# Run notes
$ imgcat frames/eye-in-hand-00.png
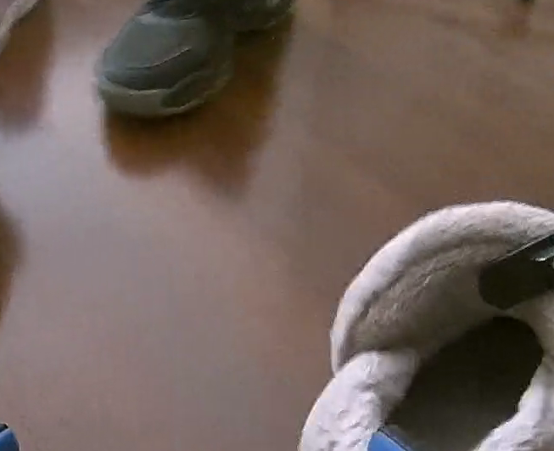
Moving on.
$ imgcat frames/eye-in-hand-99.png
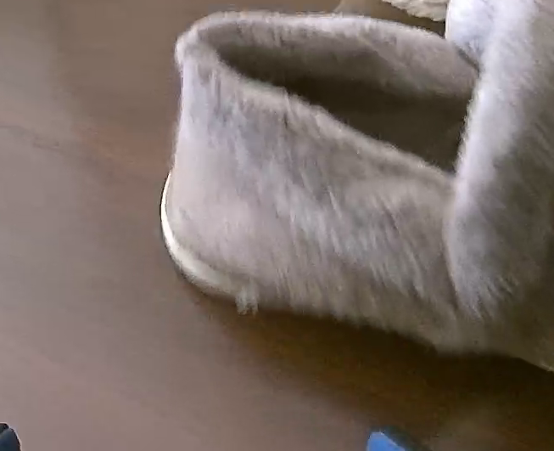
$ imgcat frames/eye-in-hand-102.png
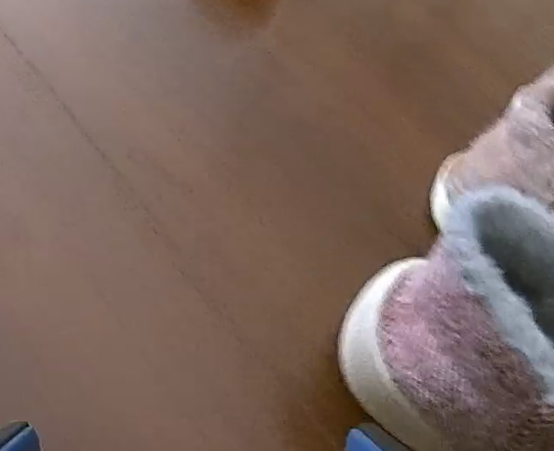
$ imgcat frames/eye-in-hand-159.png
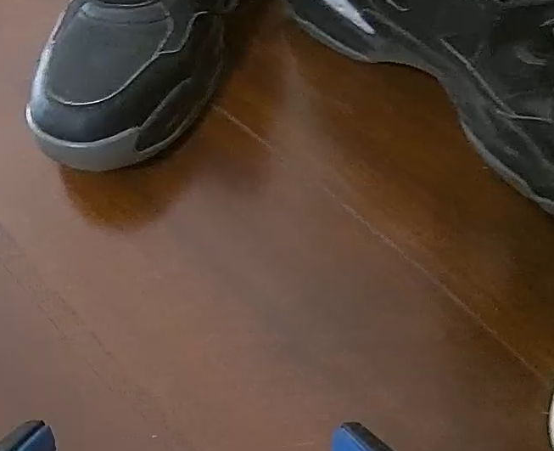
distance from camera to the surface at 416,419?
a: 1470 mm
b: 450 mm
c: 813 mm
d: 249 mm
d
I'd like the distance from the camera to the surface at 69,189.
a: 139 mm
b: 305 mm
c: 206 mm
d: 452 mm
b
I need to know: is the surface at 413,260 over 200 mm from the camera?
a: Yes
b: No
a
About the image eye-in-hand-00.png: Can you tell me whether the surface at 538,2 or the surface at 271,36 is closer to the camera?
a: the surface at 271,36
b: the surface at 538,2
a
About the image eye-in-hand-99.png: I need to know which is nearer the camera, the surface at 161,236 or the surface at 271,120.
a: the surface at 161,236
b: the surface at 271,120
b
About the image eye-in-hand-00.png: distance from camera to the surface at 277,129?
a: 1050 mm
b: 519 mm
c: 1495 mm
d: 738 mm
b
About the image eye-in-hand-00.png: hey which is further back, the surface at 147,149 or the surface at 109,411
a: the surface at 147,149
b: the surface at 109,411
a
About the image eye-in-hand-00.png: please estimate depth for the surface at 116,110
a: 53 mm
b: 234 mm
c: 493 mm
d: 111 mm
c
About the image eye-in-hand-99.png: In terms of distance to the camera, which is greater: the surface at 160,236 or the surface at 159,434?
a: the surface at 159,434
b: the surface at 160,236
b
